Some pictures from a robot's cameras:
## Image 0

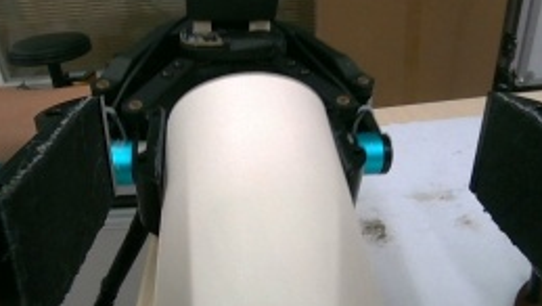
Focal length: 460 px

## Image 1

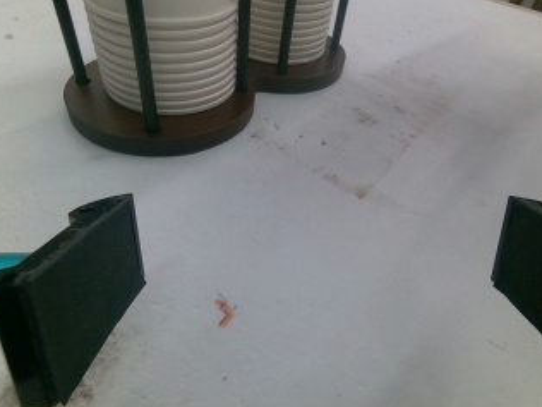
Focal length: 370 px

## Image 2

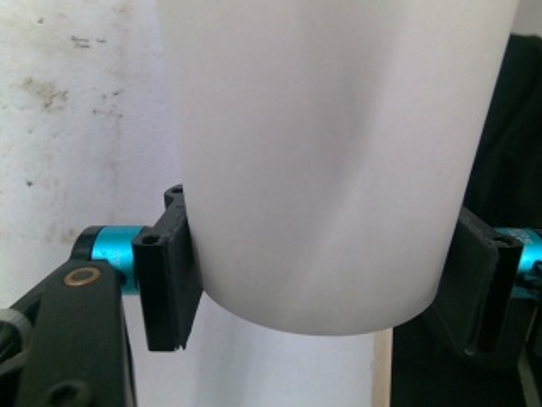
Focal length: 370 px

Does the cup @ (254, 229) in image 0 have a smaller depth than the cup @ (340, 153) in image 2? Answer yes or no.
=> no
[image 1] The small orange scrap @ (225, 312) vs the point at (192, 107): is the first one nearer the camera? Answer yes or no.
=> yes
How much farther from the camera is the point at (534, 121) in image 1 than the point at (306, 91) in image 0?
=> 13.0 cm
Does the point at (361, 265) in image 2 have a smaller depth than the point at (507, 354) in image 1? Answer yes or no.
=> yes
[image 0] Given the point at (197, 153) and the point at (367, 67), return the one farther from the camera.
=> the point at (367, 67)
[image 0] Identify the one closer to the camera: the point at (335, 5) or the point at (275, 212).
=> the point at (275, 212)
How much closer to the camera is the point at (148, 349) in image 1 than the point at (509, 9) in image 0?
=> 190.1 cm
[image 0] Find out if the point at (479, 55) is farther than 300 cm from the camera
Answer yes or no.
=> no
